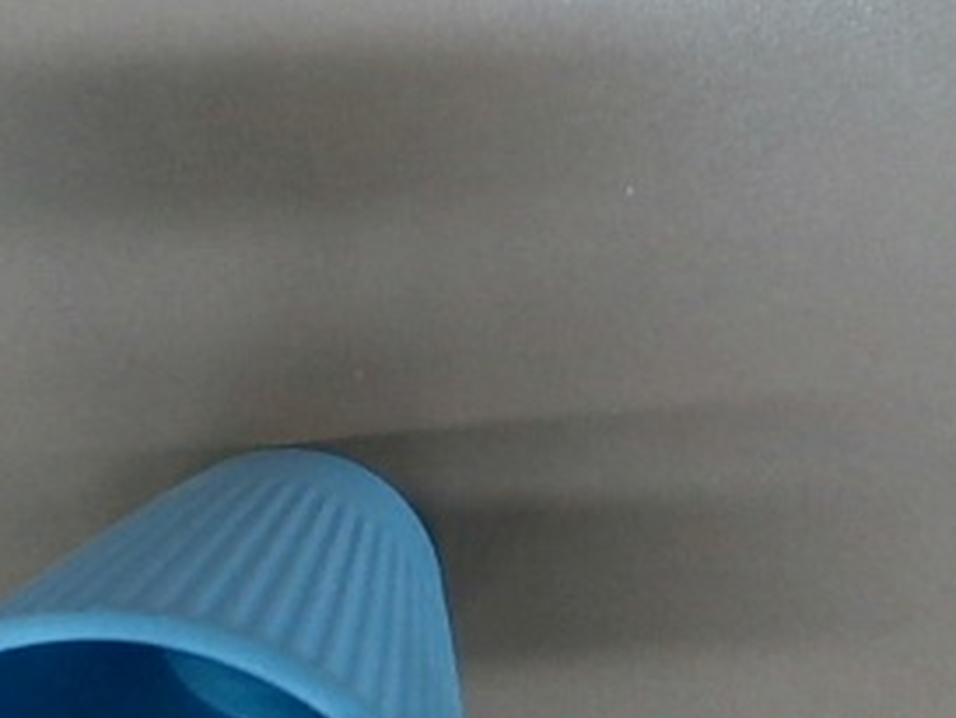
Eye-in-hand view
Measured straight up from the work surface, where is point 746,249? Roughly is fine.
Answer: 0.00 m.
